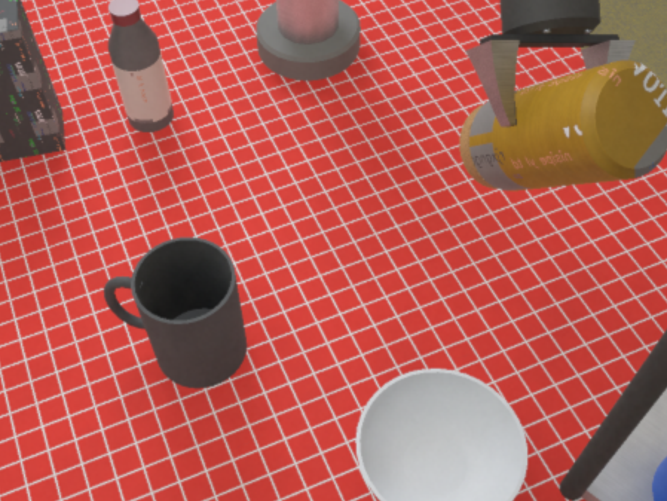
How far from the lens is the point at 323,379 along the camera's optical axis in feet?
2.356

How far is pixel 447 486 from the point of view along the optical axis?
2.157 ft

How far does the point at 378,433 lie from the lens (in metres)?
0.669

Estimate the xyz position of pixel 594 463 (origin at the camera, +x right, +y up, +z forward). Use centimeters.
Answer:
(19.1, -15.6, 59.2)

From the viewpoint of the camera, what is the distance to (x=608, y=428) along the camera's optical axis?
21.74 inches

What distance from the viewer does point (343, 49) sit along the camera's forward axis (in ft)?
3.048

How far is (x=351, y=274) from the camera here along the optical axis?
0.786m

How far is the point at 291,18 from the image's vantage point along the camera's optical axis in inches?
35.71

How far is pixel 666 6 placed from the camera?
2031 millimetres

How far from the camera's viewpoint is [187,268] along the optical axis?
27.61 inches
